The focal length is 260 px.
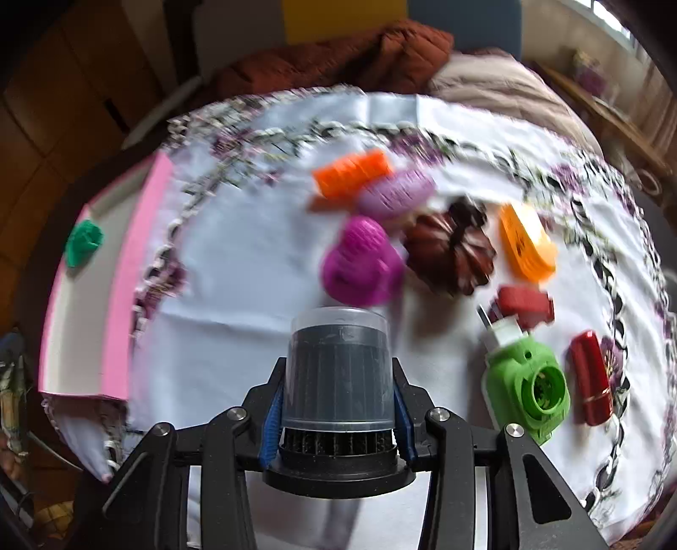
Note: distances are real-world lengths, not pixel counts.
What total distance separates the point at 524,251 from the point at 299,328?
17.2 centimetres

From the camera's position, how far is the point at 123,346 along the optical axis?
159 mm

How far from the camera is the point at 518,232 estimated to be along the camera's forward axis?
16.1 cm

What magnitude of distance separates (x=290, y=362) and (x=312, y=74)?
596 millimetres

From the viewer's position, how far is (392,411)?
3.36 inches

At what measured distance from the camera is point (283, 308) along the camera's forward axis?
0.559 feet

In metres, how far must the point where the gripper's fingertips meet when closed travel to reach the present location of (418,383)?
0.051

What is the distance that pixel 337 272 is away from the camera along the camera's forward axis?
173 mm

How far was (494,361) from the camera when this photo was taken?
123 millimetres

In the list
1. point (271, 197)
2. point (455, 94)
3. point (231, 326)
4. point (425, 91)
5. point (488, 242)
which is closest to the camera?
point (488, 242)

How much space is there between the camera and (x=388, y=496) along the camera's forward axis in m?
0.115

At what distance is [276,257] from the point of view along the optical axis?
0.613 feet

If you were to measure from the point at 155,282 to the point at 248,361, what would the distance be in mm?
123

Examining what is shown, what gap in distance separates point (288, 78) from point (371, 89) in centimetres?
19.8

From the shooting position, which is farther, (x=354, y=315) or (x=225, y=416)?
(x=354, y=315)

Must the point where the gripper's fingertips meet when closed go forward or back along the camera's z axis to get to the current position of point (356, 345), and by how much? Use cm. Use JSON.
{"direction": "back", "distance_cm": 4.0}

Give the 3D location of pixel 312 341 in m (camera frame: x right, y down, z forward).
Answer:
(-0.008, 0.016, 0.092)

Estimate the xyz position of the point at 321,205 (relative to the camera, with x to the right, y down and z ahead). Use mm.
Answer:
(-12, -74, 203)

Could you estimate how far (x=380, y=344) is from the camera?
9.4 cm

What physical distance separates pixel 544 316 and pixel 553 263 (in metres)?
0.049

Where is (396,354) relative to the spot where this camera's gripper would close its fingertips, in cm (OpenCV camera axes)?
(3.5, -0.1, 2.2)

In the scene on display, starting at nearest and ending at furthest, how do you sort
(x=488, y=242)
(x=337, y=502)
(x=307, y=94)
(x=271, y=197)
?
1. (x=337, y=502)
2. (x=488, y=242)
3. (x=271, y=197)
4. (x=307, y=94)

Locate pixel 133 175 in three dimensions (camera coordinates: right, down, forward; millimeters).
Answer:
(-285, -169, 251)

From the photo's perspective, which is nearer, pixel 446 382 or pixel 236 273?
pixel 446 382

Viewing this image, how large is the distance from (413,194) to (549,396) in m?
0.163

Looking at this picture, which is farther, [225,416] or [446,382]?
[446,382]

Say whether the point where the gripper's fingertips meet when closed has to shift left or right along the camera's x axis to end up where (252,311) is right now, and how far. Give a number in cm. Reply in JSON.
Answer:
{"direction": "left", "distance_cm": 5.8}
